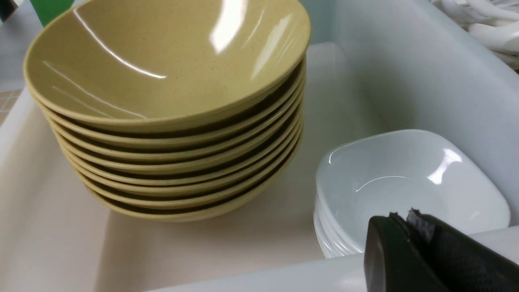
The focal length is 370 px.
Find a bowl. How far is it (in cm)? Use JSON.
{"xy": [168, 75], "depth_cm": 36.6}
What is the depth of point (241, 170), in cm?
27.1
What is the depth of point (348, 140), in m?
0.44
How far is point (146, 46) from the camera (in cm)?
35.7
